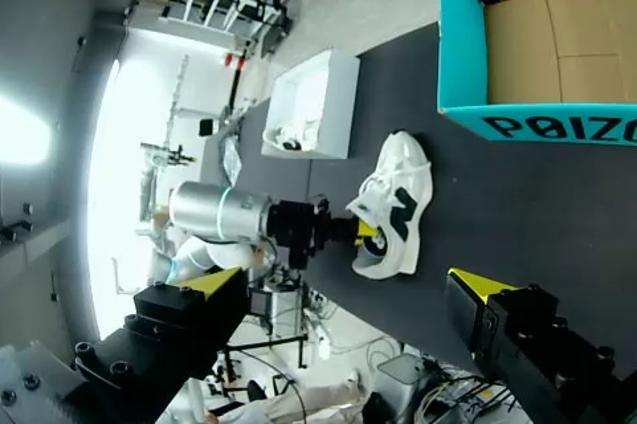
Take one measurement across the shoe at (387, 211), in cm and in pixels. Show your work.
Physical size: about 28.6 cm
Edges: (372, 278), (405, 132)
Apparent size = sqrt((405 - 372)^2 + (278 - 132)^2) = 150 px
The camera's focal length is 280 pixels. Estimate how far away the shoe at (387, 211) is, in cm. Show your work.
Distance = focal length * physical size / apparent size = 280 * 28.6 / 150 = 53.4 cm
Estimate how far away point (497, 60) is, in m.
0.42
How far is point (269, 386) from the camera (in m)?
2.67
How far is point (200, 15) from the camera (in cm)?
415.7
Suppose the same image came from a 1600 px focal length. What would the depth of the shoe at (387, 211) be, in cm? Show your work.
Distance = focal length * physical size / apparent size = 1600 * 28.6 / 150 = 305.1 cm
